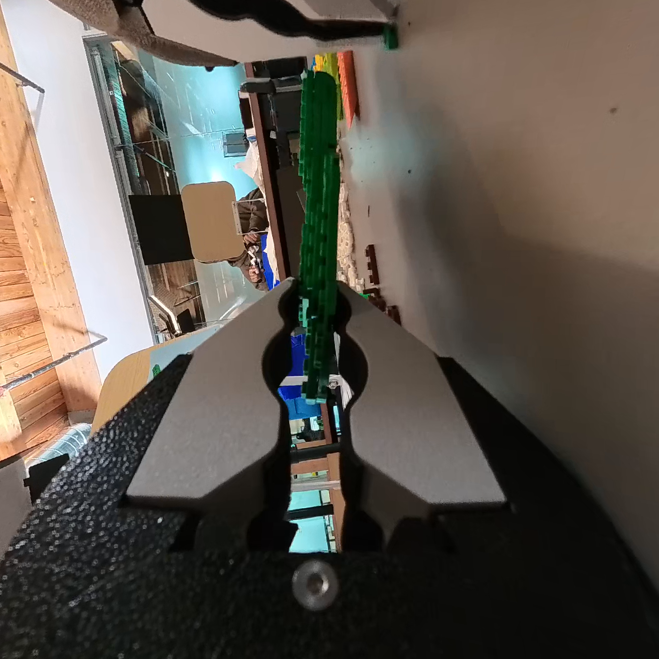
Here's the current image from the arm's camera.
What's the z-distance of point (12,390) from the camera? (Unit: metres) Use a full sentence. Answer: The estimated depth of point (12,390) from the camera is 3.2 metres.
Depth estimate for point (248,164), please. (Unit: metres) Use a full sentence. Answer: The distance from the camera to point (248,164) is 1.9 metres.
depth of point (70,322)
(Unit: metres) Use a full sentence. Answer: From the viewpoint of this photo, point (70,322) is 3.8 metres away.
